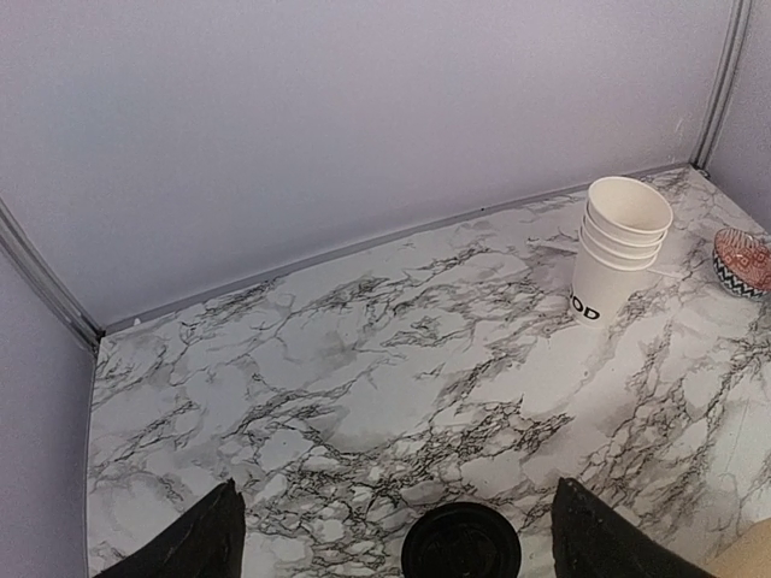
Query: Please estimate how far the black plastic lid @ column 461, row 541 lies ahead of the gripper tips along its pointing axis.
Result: It's 11.2 centimeters.
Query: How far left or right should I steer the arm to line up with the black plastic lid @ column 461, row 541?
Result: 5.3 centimeters to the right, approximately.
